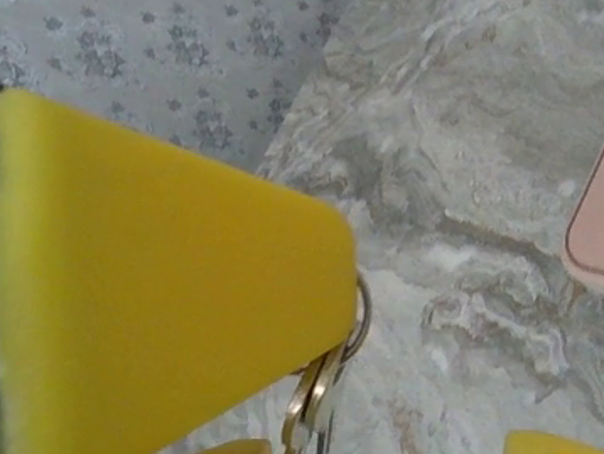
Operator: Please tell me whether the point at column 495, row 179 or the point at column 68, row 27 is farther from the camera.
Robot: The point at column 68, row 27 is deeper.
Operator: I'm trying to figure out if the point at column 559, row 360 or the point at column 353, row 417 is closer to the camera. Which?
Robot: That's the point at column 559, row 360.
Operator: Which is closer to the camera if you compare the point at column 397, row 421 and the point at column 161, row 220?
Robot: The point at column 161, row 220 is nearer.
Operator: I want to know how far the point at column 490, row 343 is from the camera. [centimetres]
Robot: I'd say 33.6 cm.
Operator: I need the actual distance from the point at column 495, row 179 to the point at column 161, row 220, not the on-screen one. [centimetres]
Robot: Estimated: 34.9 cm.
